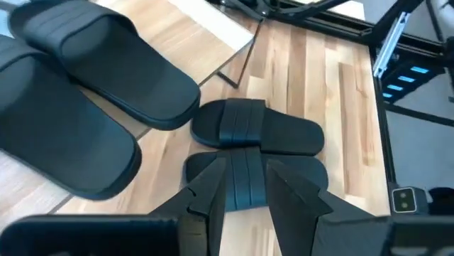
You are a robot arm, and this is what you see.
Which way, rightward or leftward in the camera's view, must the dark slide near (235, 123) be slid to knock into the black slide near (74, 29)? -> leftward
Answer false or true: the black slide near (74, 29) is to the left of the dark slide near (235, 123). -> true
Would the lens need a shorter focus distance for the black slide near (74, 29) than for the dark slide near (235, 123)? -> yes
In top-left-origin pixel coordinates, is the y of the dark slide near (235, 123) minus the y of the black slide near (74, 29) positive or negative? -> positive
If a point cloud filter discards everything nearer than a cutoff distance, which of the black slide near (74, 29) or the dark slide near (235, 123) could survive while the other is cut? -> the dark slide
